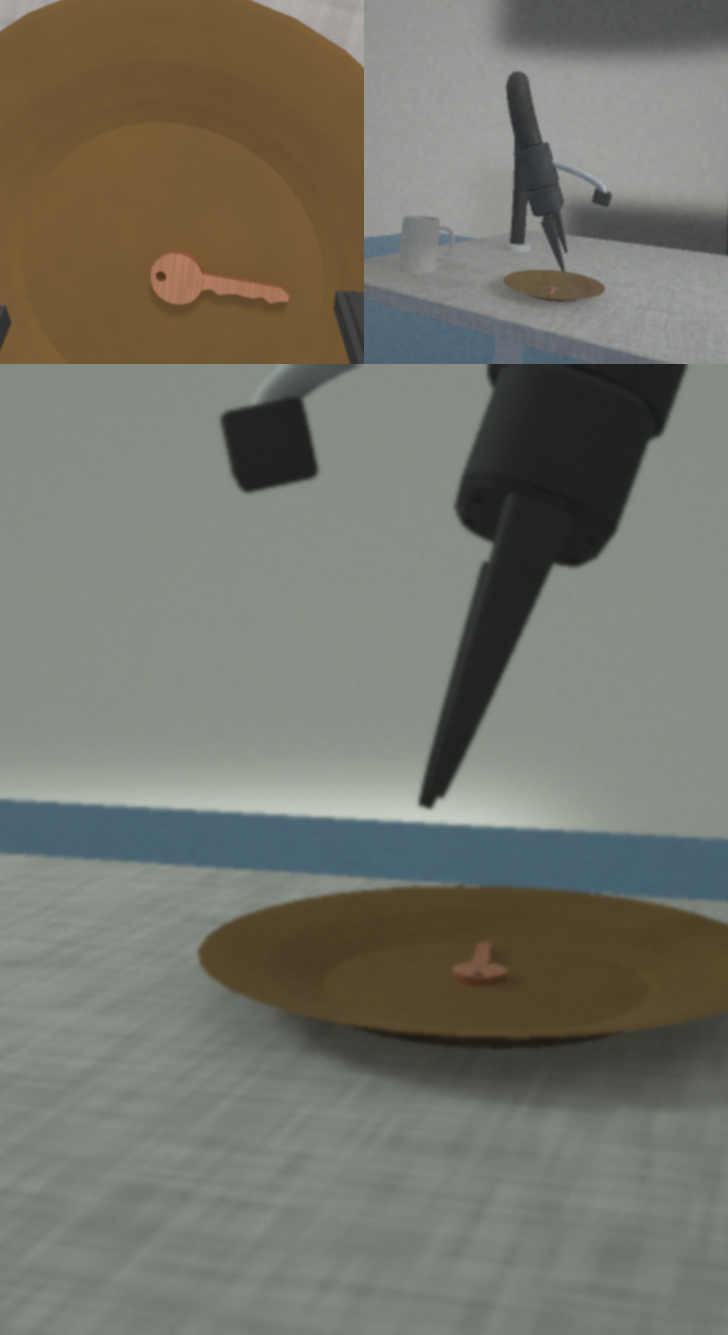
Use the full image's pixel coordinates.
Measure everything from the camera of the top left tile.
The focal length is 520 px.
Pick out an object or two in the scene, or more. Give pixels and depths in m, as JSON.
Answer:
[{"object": "key", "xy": [196, 280], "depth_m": 0.186}, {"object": "plate", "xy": [150, 172], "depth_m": 0.186}]

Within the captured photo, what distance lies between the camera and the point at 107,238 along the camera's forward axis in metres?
0.20

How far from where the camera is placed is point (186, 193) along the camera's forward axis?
0.18 meters

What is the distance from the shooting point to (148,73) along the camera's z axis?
17.2cm

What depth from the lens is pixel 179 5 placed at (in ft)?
0.52

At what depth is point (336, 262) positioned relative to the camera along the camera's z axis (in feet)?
0.57

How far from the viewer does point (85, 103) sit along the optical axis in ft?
0.59

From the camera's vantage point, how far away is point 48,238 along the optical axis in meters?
0.20

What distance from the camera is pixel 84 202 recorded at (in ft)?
0.64
